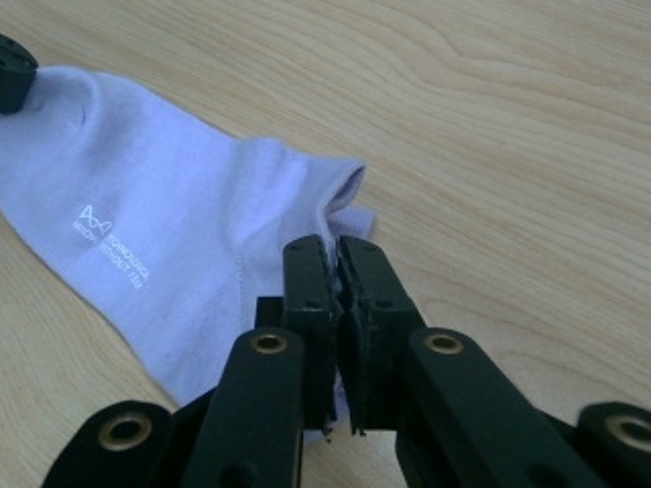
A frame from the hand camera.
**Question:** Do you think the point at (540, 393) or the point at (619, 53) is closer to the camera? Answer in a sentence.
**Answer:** Between the point at (619, 53) and the point at (540, 393), the nearer to the camera turns out to be the point at (540, 393).

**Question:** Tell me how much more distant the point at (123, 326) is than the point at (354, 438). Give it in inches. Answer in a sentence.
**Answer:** The depth of the point at (123, 326) exceeds that of the point at (354, 438) by 0.8 inches.

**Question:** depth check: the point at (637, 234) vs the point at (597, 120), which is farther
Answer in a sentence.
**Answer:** Between the point at (637, 234) and the point at (597, 120), the one lying at greater depth is the point at (597, 120).

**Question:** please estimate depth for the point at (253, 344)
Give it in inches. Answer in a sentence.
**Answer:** Looking through the camera, the point at (253, 344) is about 2.7 inches away.

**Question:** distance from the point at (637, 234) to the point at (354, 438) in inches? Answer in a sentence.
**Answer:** A string stretched from the point at (637, 234) to the point at (354, 438) would measure 4.8 inches.

